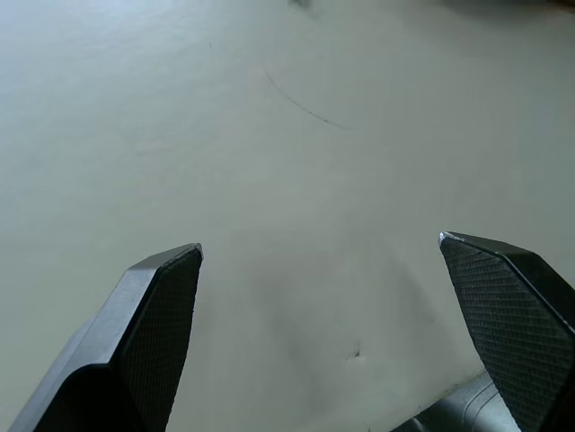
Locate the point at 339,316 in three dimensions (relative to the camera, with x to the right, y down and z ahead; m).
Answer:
(0.017, 0.034, 0.119)

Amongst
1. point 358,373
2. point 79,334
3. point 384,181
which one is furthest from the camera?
point 384,181

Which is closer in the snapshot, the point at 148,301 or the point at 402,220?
the point at 148,301

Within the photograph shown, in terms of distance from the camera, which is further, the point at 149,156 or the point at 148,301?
the point at 149,156

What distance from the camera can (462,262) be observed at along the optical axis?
0.295ft

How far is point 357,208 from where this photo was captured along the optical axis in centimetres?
13.8

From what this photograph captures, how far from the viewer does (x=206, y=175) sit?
5.83 inches

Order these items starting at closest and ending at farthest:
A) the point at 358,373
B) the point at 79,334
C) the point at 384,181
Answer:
the point at 79,334 < the point at 358,373 < the point at 384,181

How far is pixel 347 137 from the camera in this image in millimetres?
156

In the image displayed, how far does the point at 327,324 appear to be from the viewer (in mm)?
118

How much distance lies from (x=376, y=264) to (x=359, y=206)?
0.080ft

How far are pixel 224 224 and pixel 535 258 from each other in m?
0.10

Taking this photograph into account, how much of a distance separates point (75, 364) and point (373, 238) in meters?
0.10

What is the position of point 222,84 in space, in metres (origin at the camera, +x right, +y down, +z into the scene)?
(-0.033, -0.065, 0.176)

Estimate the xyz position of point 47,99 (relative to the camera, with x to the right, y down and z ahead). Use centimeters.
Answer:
(-11.8, -5.7, 17.2)

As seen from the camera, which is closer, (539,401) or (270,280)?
(539,401)

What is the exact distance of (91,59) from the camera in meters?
0.19

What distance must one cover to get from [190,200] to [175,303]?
68mm

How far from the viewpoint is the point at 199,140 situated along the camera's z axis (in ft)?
0.52

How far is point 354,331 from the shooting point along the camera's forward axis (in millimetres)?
116

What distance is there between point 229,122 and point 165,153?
0.105 feet

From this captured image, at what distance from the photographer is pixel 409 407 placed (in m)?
0.10

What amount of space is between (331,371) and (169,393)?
54 millimetres
